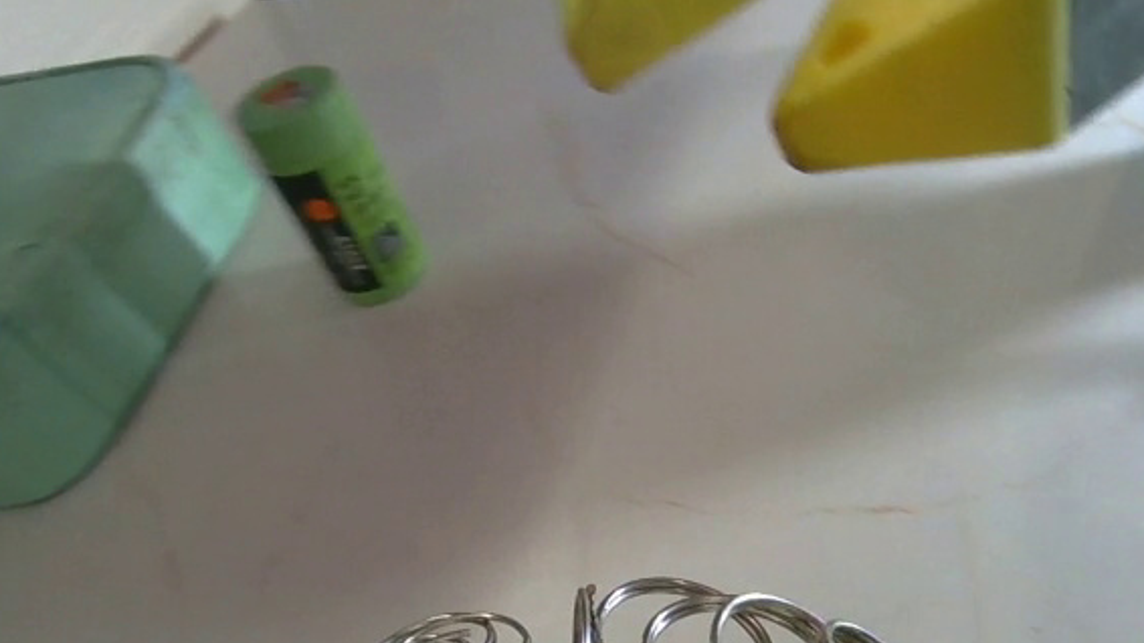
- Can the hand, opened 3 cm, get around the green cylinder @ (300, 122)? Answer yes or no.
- no
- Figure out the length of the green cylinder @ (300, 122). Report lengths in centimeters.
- 11.5 cm
